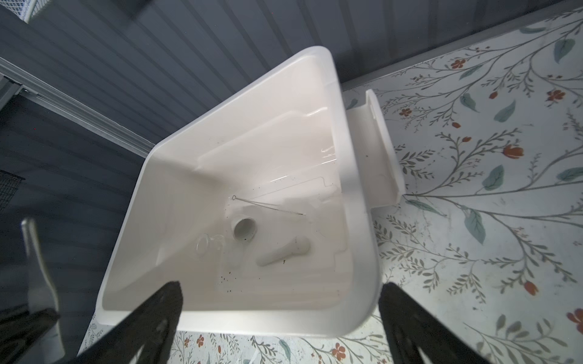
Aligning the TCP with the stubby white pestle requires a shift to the right.
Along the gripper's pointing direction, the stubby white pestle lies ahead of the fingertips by 7 inches.
